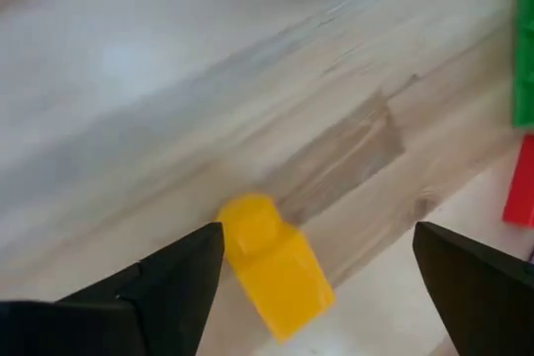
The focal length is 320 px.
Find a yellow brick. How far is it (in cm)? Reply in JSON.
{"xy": [273, 263], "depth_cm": 13.0}
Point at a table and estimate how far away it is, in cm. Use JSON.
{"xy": [125, 119], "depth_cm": 12.8}
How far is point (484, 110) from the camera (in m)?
0.206
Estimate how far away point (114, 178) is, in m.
0.129
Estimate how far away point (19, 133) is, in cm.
11.5
